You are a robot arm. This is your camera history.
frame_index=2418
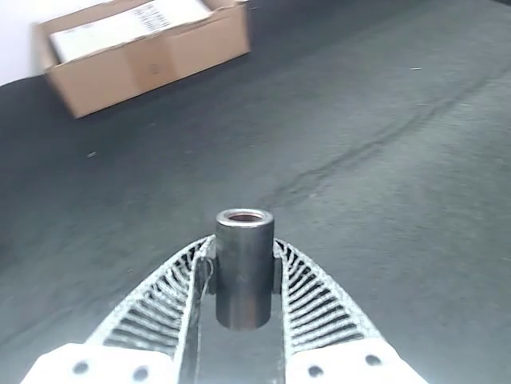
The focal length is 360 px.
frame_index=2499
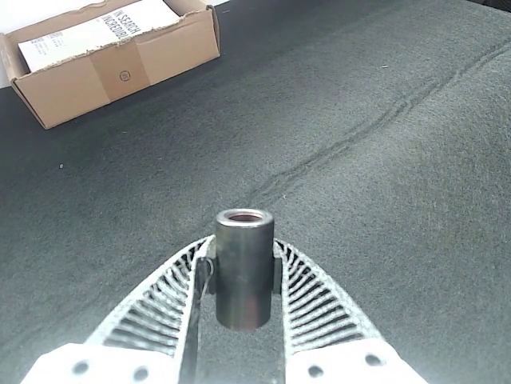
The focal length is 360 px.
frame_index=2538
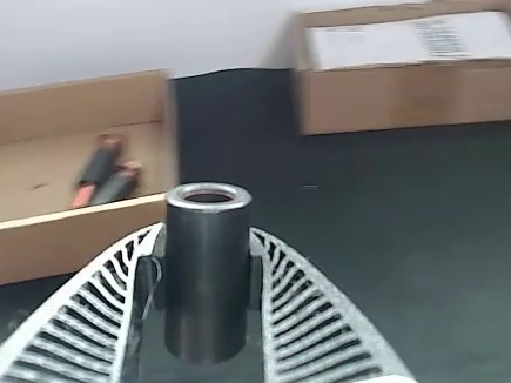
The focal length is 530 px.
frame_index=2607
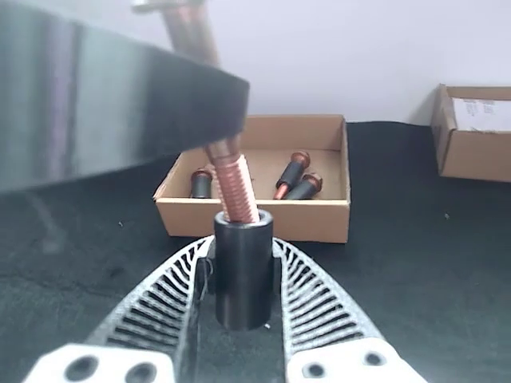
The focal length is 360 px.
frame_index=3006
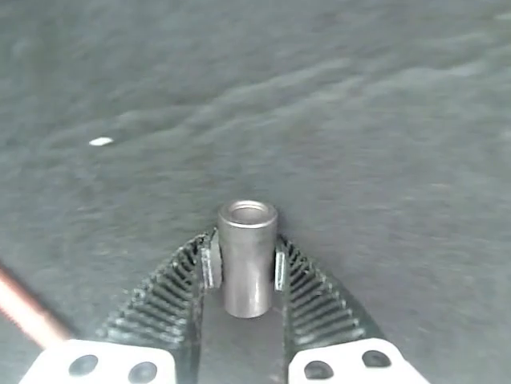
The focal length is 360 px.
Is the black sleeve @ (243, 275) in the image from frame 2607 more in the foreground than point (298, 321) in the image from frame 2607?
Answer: no
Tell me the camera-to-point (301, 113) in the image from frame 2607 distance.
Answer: about 47.2 cm
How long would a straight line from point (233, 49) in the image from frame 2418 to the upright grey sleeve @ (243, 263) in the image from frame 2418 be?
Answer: about 30.2 cm
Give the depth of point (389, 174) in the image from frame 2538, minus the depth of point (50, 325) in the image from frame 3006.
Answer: 19.1 cm
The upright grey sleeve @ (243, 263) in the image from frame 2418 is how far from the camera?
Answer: about 11.5 cm
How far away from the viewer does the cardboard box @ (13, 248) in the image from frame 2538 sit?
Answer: about 27.3 cm
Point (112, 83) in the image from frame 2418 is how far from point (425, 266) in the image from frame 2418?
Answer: about 29.2 cm
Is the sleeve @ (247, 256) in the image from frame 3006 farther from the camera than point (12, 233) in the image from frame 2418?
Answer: no
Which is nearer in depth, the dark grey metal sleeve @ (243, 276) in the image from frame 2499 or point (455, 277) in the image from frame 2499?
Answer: the dark grey metal sleeve @ (243, 276) in the image from frame 2499
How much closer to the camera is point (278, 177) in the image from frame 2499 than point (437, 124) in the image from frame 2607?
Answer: 12.5 cm
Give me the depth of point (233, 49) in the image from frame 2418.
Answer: about 36.9 cm
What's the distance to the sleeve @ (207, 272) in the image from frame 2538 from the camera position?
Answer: about 11.6 cm
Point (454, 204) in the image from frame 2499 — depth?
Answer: about 23.0 cm
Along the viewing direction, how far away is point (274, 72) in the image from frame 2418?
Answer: about 35.1 cm
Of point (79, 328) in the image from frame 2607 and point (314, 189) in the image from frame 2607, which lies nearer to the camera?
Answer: point (79, 328) in the image from frame 2607
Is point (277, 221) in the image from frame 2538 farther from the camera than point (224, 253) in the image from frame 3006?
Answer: yes
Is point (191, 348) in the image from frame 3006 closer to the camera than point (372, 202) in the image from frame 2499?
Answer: yes
